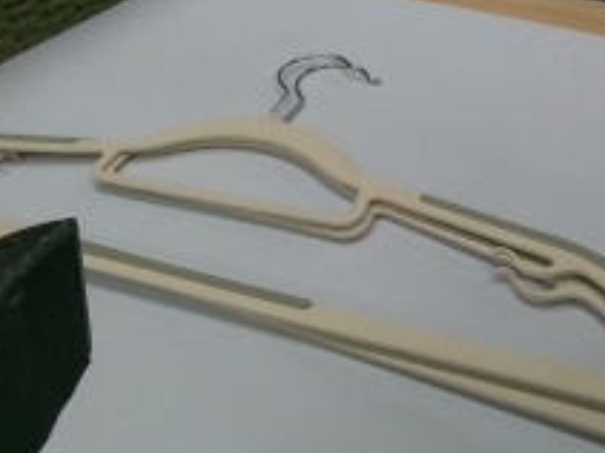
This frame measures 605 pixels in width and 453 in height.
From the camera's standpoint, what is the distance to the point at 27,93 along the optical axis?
0.425 metres

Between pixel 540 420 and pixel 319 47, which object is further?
pixel 319 47

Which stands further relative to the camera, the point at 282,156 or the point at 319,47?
the point at 319,47

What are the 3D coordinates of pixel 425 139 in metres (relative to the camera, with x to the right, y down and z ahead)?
(0.067, -0.048, 0.338)

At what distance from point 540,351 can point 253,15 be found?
344mm

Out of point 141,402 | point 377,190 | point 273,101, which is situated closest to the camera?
point 141,402

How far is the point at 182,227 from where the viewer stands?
12.07 inches

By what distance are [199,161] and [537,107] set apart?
19.2 centimetres

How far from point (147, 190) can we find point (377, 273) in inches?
5.24

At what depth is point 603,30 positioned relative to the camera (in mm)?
441

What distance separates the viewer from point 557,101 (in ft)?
1.145

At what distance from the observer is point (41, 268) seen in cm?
7.9

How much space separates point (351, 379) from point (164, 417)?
2.75 inches

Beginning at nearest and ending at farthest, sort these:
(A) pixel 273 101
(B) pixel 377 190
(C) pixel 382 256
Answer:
1. (C) pixel 382 256
2. (B) pixel 377 190
3. (A) pixel 273 101

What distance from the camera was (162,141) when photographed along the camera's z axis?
1.165 ft

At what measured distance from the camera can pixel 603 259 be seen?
259mm

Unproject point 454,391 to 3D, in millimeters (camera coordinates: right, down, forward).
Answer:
(55, 59, 226)

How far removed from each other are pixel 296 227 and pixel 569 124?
0.160 m

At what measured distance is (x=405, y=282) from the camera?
266 millimetres

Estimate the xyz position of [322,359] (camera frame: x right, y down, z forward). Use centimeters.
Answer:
(0.8, 5.1, 24.2)

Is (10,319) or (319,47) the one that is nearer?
(10,319)

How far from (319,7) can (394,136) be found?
0.598 feet

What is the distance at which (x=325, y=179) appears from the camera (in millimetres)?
322
